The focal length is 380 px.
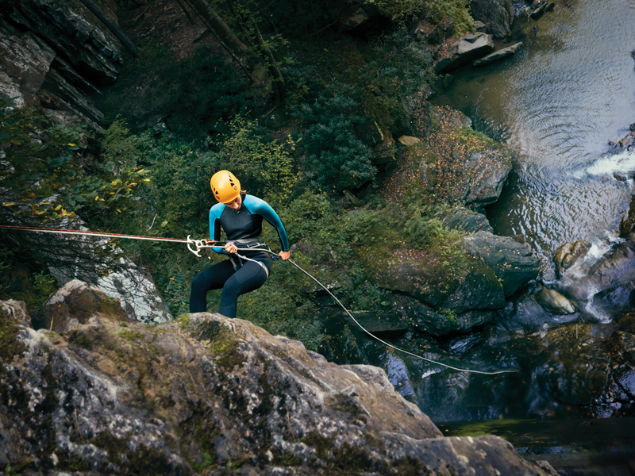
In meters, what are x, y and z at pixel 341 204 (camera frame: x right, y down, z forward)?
(0.61, -0.85, 9.52)

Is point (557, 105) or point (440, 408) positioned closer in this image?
point (440, 408)

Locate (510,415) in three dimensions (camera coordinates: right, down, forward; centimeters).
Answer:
(330, 303, 648)

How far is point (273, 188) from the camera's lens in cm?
948

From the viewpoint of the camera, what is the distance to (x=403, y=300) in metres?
7.96

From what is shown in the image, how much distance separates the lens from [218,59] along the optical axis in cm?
1059

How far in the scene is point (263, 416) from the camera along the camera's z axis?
254 cm

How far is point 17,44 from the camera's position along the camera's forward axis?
8.77m

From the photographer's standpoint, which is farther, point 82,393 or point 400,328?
point 400,328

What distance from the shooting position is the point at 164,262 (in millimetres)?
7918

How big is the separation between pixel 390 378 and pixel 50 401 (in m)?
5.70

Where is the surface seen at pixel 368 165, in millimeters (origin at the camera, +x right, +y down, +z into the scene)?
(1300, -1844, 9641)

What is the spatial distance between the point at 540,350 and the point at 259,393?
22.8 feet

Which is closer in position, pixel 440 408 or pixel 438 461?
pixel 438 461

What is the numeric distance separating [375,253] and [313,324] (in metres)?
2.14

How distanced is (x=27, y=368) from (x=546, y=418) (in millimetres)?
7211

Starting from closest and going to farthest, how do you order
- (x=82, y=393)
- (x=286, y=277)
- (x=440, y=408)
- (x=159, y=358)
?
(x=82, y=393) → (x=159, y=358) → (x=440, y=408) → (x=286, y=277)

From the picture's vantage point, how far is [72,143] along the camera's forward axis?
14.4ft

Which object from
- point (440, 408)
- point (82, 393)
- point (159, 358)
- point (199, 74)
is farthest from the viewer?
point (199, 74)

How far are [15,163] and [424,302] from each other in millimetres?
7042

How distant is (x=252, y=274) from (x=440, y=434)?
2.44 metres

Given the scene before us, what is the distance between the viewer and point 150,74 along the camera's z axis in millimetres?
11188

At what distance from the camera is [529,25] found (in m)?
13.3
